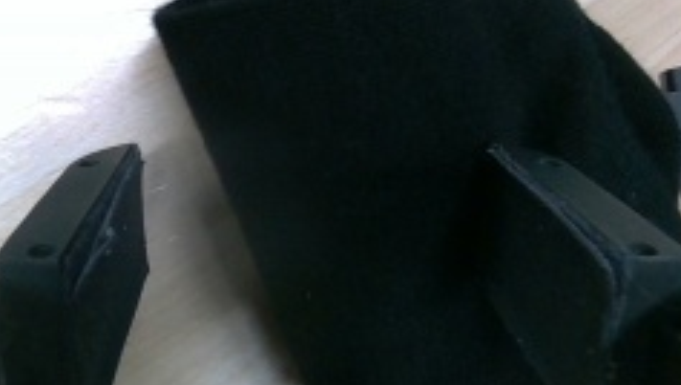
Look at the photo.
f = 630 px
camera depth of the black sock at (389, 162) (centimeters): 9
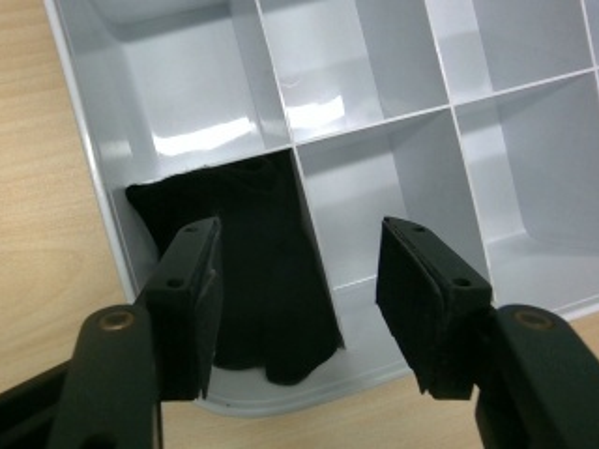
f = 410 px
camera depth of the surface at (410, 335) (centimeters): 9
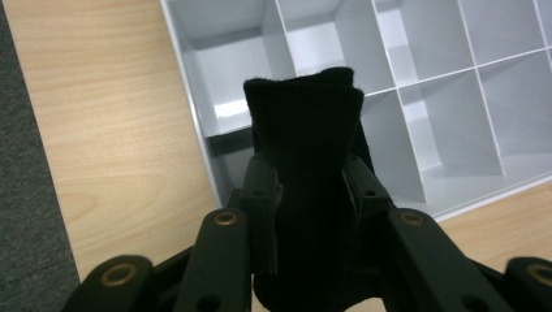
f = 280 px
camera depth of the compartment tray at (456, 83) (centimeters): 21
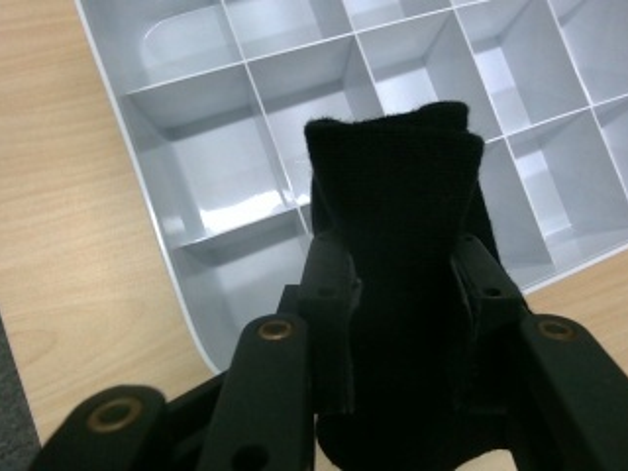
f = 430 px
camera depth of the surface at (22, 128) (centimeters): 26
